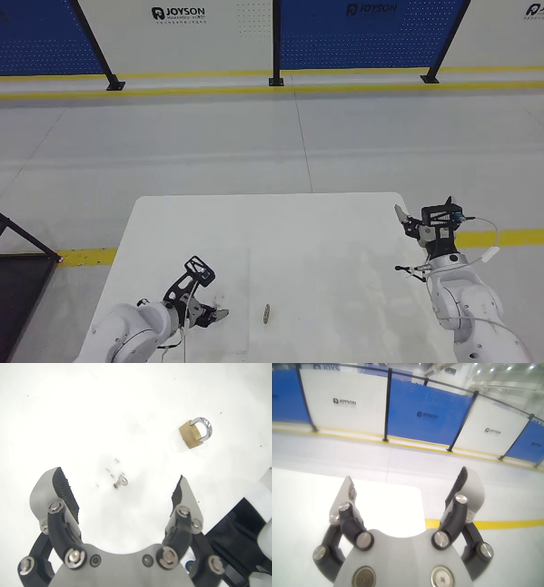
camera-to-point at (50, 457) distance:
20.9 centimeters
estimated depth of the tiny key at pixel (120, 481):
22.2 centimeters
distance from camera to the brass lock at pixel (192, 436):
21.4 centimeters
